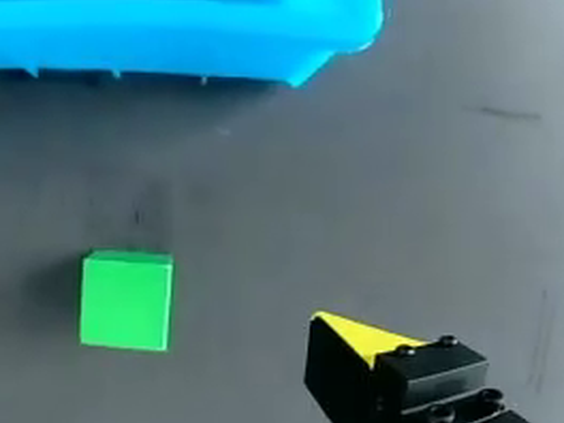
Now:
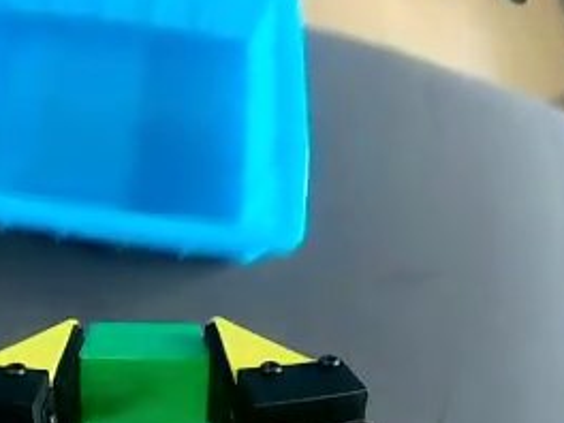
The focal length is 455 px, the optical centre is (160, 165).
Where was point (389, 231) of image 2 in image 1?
[478, 51]
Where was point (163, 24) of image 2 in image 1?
out of view
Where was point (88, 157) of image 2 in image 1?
out of view
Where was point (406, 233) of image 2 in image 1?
[498, 56]
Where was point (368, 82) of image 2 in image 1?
out of view
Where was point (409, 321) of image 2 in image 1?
[509, 173]
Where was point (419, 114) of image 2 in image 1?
out of view
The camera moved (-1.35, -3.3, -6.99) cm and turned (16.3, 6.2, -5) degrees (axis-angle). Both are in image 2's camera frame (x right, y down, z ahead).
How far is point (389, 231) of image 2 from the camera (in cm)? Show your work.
Same point in image 1: (478, 51)
Lens distortion: too large to triangulate
Estimated depth ≈ 27.1 cm
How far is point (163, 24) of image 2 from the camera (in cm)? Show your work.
Same point in image 1: out of view, so can't triangulate
Estimated depth ≈ 29.7 cm
